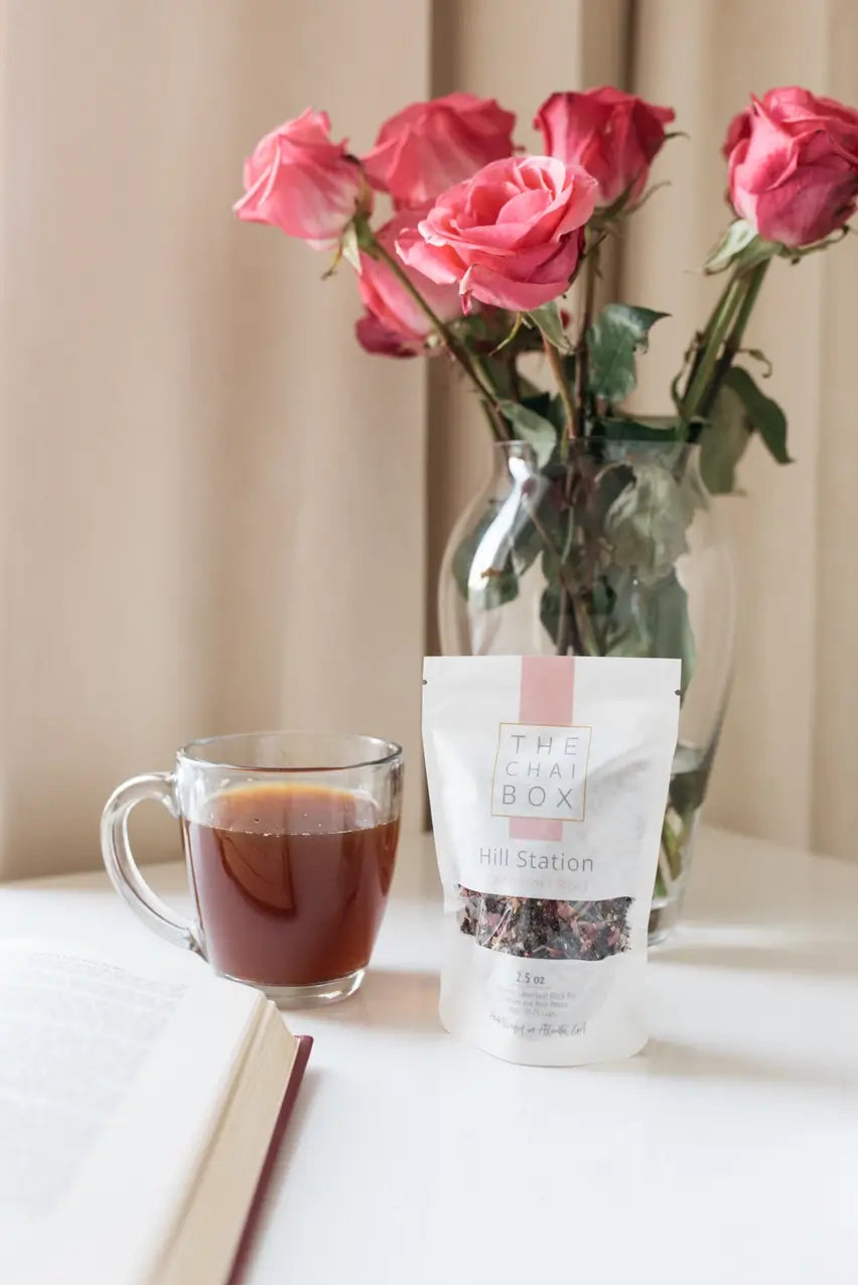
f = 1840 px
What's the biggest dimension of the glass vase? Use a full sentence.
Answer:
In the real world, the longest dimension of the glass vase is about 23.8 cm.
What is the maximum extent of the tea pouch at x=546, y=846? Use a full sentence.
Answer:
In the real world, the longest dimension of the tea pouch at x=546, y=846 is about 16.5 cm.
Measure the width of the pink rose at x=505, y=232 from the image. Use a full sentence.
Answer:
The physical width of the pink rose at x=505, y=232 comes out to 8.3 cm.
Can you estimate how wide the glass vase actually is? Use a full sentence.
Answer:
The glass vase measures 14.3 cm across.
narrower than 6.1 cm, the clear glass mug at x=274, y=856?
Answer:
No
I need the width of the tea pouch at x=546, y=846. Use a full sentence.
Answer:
Measured across, the tea pouch at x=546, y=846 comes to 9.0 cm.
